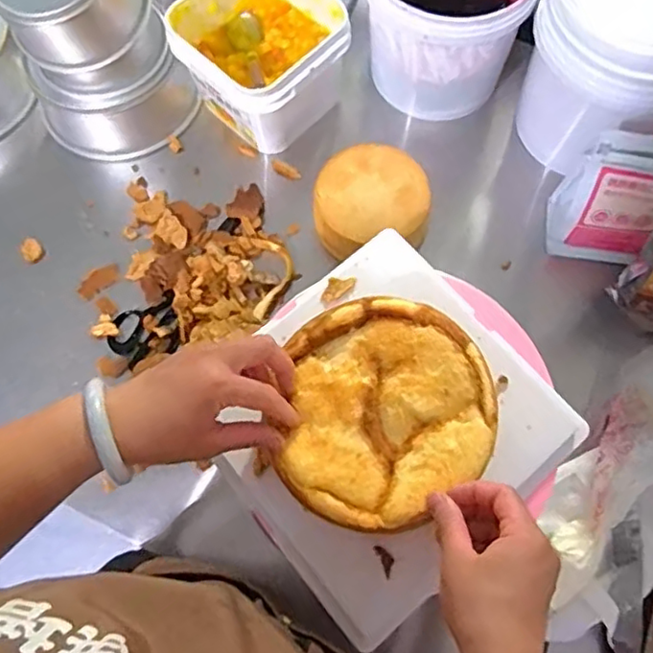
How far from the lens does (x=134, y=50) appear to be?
701mm

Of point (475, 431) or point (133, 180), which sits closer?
point (475, 431)

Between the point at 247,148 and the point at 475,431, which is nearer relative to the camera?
the point at 475,431

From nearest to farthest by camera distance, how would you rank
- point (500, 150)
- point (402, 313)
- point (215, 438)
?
1. point (215, 438)
2. point (402, 313)
3. point (500, 150)

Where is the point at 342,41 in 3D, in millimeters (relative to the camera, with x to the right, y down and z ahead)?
(19, -322, 692)

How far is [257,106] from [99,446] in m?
0.411

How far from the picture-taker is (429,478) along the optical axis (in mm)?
478

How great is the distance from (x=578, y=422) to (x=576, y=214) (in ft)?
0.794

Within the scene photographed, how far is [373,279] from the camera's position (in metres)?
0.585

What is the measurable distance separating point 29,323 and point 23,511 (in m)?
0.354

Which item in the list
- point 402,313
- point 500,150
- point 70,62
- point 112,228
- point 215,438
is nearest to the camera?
point 215,438

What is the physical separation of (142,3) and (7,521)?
1.847 ft

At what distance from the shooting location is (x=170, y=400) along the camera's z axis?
435 mm

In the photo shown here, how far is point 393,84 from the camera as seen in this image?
81.4 centimetres

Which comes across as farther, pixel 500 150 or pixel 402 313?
pixel 500 150

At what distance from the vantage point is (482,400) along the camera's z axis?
495 millimetres

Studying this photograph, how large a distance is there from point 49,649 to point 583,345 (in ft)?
2.120

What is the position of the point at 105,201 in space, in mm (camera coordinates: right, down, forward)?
(-273, -156, 788)

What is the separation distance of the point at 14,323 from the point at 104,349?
10.8cm

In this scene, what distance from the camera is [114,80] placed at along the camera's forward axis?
2.344 ft

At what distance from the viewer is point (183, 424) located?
0.440m

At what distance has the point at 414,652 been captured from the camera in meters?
0.699

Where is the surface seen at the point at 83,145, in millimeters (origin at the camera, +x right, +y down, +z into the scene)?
(-306, -230, 799)
